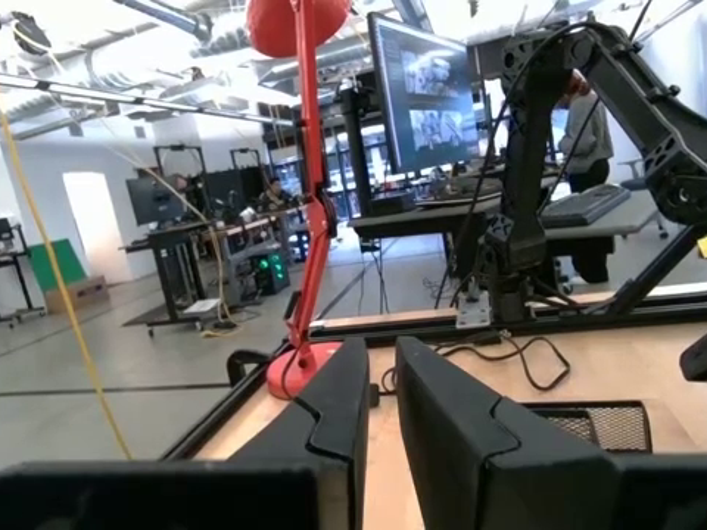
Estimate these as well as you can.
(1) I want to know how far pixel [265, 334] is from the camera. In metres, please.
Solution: About 3.704 metres.
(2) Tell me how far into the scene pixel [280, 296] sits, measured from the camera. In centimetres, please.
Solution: I'd estimate 483.6 centimetres.
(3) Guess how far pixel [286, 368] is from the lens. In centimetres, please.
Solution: Maybe 64.5 centimetres.
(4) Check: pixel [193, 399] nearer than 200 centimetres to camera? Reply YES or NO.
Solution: NO.
